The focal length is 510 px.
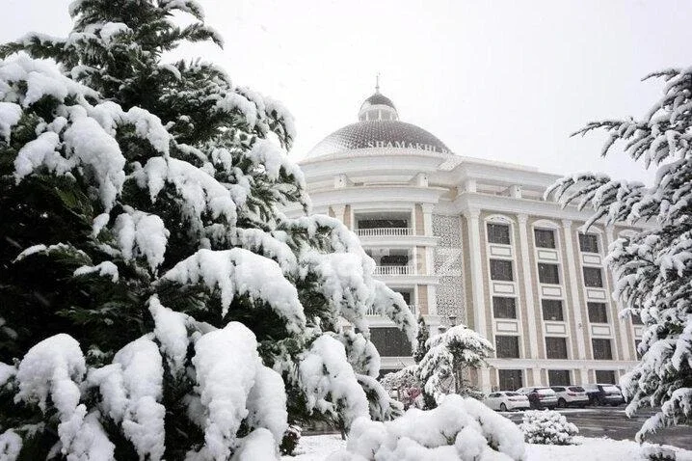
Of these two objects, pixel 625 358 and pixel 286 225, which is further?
pixel 625 358

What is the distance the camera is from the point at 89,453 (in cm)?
208

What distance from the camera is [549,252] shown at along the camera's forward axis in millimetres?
35906

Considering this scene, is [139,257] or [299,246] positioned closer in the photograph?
[139,257]

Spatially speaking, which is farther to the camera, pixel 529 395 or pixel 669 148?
pixel 529 395

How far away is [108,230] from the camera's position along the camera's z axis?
2.70 metres

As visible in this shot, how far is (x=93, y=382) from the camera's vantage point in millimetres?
2281

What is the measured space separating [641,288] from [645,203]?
141cm

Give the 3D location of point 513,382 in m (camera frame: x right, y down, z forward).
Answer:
(10.53, 9.56, 32.12)

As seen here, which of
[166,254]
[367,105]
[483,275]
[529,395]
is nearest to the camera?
[166,254]

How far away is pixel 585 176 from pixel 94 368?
6808 mm

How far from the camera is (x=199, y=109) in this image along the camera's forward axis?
3.79 m

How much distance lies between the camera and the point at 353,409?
2.73m

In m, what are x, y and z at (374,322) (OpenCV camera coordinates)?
(1.65, 5.33, 29.55)

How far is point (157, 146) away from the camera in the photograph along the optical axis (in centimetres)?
295

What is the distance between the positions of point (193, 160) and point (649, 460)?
30.4ft

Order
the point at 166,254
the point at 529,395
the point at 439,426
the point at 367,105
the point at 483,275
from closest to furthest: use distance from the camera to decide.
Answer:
1. the point at 439,426
2. the point at 166,254
3. the point at 529,395
4. the point at 483,275
5. the point at 367,105

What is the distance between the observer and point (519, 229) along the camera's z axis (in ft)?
116

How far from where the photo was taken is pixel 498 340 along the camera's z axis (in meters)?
32.7

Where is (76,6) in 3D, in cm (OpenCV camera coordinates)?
(-217, -181, 411)

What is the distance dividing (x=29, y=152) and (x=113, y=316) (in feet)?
3.07

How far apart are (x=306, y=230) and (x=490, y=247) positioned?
3237cm

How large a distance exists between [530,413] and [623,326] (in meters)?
26.3
